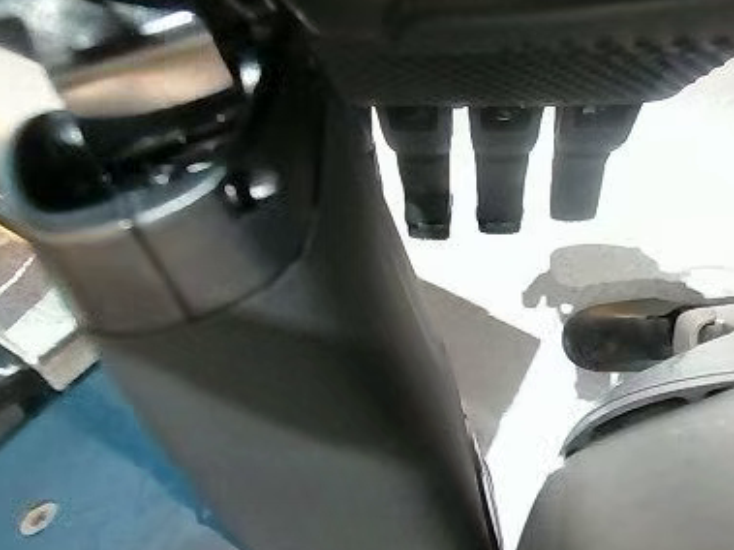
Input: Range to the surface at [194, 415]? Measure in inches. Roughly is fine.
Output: about 3 inches
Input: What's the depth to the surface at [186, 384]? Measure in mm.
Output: about 64 millimetres
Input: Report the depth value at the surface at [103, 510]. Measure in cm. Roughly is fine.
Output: about 15 centimetres
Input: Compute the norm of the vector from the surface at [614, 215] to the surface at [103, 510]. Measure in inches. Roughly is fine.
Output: about 22 inches
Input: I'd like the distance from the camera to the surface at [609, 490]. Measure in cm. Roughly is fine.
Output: about 9 centimetres
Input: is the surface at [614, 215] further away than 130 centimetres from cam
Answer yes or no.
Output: no
